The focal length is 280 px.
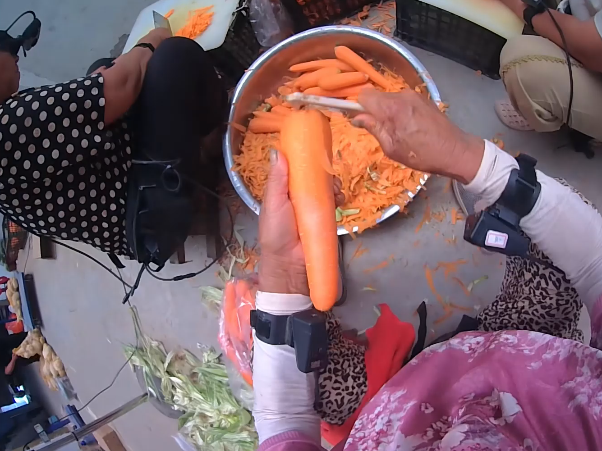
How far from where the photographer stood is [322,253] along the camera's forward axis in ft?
0.876

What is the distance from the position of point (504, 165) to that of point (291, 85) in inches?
27.77

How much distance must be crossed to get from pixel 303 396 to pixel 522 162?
0.353m

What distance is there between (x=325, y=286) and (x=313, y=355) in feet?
0.237

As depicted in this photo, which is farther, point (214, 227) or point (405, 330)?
point (214, 227)

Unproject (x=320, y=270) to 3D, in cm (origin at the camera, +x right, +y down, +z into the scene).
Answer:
(1.9, 4.4, 26.6)

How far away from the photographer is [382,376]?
1.229ft

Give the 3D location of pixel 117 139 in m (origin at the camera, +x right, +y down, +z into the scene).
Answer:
(-0.383, -0.173, 0.459)

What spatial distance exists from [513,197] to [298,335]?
0.814ft

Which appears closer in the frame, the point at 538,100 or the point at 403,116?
the point at 403,116

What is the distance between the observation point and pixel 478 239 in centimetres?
22.4

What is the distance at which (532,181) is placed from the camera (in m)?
0.187

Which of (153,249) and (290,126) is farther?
(153,249)

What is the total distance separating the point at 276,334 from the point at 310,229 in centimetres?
12.1

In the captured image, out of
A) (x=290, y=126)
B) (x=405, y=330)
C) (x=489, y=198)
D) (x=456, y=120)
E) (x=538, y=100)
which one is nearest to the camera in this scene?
(x=489, y=198)

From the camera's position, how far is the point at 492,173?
20.3 centimetres

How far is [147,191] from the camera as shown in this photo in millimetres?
525

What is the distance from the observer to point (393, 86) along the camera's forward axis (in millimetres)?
641

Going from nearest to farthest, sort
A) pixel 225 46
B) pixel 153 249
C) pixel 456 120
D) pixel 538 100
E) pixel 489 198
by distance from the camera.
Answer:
pixel 489 198 → pixel 538 100 → pixel 153 249 → pixel 456 120 → pixel 225 46

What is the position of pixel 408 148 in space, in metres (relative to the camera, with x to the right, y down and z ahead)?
(0.098, -0.072, 0.236)

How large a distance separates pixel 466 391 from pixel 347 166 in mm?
471

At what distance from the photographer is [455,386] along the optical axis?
0.728 ft

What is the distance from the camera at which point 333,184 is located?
28.9 centimetres
